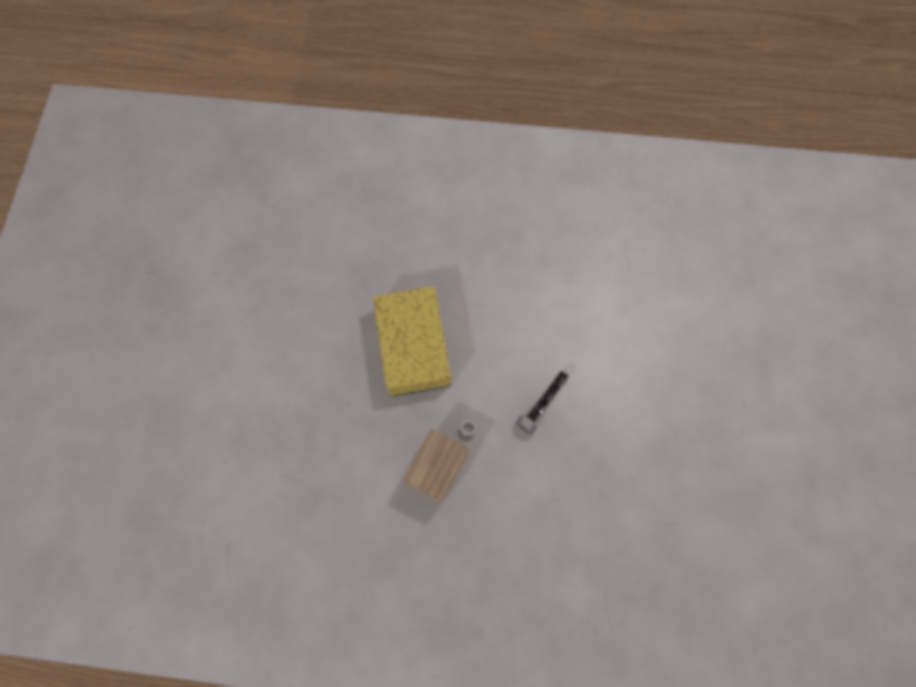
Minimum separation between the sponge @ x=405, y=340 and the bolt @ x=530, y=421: 77 mm
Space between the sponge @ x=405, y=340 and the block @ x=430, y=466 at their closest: 47 mm
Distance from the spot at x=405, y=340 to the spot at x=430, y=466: 129 mm
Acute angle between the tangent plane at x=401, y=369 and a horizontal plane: 0 degrees
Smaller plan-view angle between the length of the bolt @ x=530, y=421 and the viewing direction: 42 degrees
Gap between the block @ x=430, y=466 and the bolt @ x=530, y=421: 56 mm
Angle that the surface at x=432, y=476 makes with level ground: 0 degrees
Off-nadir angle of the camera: 17 degrees
